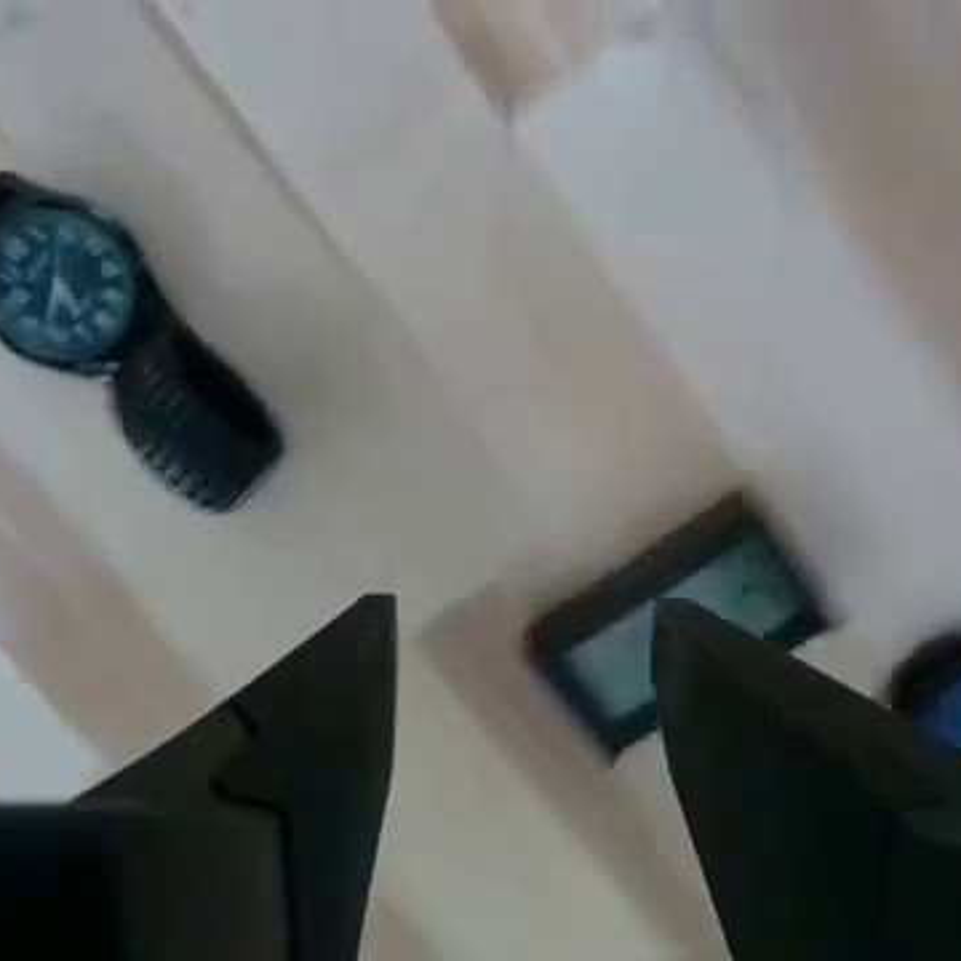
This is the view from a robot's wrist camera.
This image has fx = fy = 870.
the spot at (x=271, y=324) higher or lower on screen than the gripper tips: Higher
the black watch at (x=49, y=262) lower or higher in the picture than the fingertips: Higher
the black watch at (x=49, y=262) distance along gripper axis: 0.09 m
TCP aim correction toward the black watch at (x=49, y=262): Left by 0.09 m and up by 0.04 m
